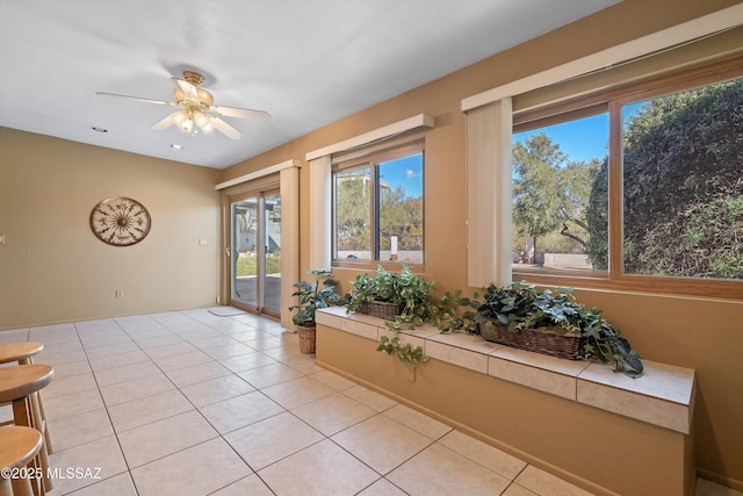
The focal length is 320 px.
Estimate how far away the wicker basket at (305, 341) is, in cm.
356.8
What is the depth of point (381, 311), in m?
2.867
